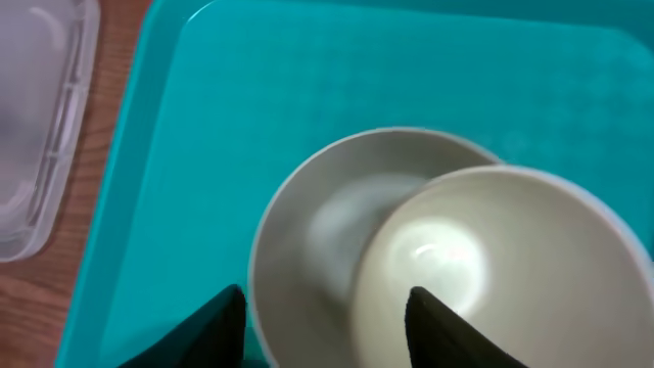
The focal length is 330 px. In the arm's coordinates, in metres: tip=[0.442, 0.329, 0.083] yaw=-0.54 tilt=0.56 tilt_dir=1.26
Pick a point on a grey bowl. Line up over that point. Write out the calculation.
Grey bowl: at (308, 235)
Going straight down, the gripper lands at: (345, 268)
Offset right in the image: about -0.017 m
Offset up in the image: about 0.017 m
Image right, in the arm's axes = (cos(yaw), sin(yaw)) = (cos(-0.54), sin(-0.54)) = (0.858, -0.514)
Image up, in the arm's axes = (-sin(yaw), cos(yaw)) = (0.514, 0.858)
Move = offset right * image right + offset up * image up = -0.017 * (0.858, -0.514) + 0.017 * (0.514, 0.858) = (-0.006, 0.023) m
New position = tip + move = (0.442, 0.329) + (-0.006, 0.023) = (0.436, 0.352) m
Distance to move = sqrt((-0.006)^2 + 0.023^2) = 0.024 m
Lined up before the move (within 0.02 m)? 0.024 >= 0.02, so no
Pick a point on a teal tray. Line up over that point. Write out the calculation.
Teal tray: at (205, 123)
Going straight down, the gripper lands at: (345, 268)
Offset right in the image: about -0.086 m
Offset up in the image: about 0.083 m
Image right, in the arm's axes = (cos(yaw), sin(yaw)) = (cos(-0.54), sin(-0.54)) = (0.858, -0.514)
Image up, in the arm's axes = (-sin(yaw), cos(yaw)) = (0.514, 0.858)
Move = offset right * image right + offset up * image up = -0.086 * (0.858, -0.514) + 0.083 * (0.514, 0.858) = (-0.031, 0.115) m
New position = tip + move = (0.442, 0.329) + (-0.031, 0.115) = (0.411, 0.444) m
Distance to move = sqrt((-0.031)^2 + 0.115^2) = 0.119 m
Lined up before the move (within 0.02 m)? 0.119 >= 0.02, so no
